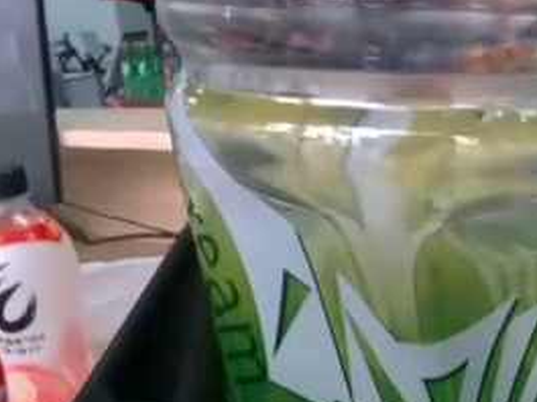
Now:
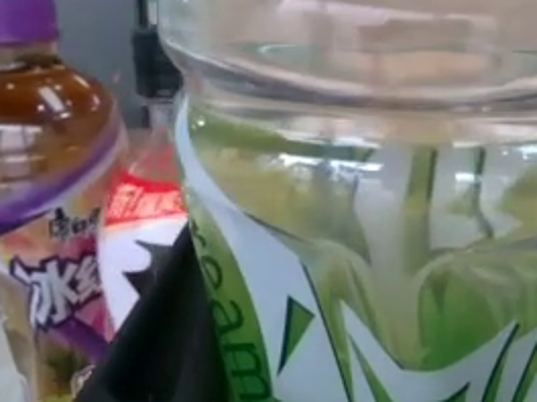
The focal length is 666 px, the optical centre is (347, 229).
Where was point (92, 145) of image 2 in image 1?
out of view
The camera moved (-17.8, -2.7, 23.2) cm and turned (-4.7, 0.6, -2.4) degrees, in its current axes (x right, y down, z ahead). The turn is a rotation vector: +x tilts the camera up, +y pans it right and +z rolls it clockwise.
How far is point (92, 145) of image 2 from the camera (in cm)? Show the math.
Same point in image 1: out of view, so can't triangulate
Depth by eye ≈ 22.7 cm
